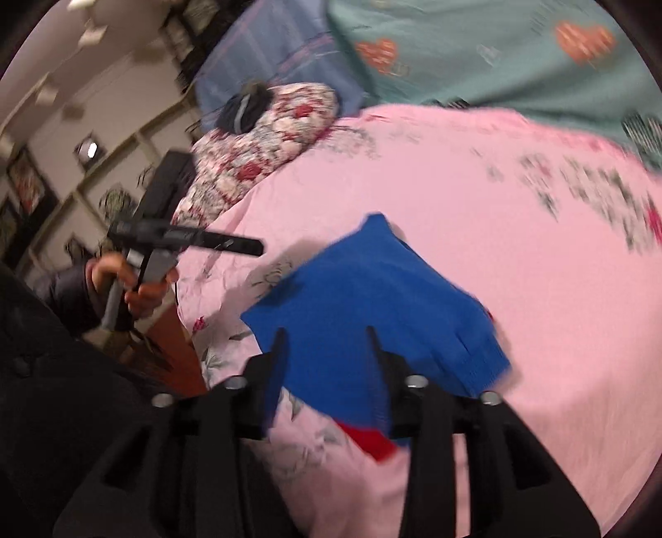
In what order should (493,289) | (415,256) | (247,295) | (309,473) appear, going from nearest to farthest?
(309,473) < (493,289) < (415,256) < (247,295)

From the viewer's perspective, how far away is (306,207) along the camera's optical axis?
46.1 centimetres

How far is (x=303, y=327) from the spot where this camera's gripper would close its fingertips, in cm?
11.4

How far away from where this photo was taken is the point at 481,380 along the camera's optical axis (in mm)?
149

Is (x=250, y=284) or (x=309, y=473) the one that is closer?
(x=309, y=473)

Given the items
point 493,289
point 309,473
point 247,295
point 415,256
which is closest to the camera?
point 309,473

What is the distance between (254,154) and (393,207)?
45.6cm

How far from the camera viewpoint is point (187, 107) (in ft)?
6.01

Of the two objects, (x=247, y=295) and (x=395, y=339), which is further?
(x=247, y=295)

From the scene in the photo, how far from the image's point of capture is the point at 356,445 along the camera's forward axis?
0.16 m

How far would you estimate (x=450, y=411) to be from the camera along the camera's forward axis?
60 mm

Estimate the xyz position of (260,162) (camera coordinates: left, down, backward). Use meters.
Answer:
(0.182, -0.293, -0.631)

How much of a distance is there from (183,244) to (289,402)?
16.6 centimetres

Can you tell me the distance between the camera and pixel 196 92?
124.1 centimetres

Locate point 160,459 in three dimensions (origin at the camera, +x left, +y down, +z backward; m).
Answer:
(0.043, 0.048, -0.041)

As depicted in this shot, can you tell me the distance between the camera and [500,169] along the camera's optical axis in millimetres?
312

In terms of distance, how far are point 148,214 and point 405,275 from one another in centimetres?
26.1

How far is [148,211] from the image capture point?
201 mm

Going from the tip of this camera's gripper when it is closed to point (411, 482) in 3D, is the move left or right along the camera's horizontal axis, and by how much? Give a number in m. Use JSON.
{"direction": "right", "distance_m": 0.018}

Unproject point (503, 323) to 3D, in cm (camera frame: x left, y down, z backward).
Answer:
(-15.7, 4.6, -18.5)

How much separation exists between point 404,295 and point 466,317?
61 millimetres

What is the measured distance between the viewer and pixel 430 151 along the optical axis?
0.42 meters

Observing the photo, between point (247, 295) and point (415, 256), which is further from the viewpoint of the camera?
point (247, 295)

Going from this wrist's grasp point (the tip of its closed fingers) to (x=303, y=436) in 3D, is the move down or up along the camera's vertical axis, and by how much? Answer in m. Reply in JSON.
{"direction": "down", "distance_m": 0.101}

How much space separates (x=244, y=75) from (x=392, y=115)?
86.1 cm

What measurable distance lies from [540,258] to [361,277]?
0.664 feet

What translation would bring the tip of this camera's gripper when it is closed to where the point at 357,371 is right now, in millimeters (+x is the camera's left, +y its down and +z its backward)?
(-23, 44, -64)
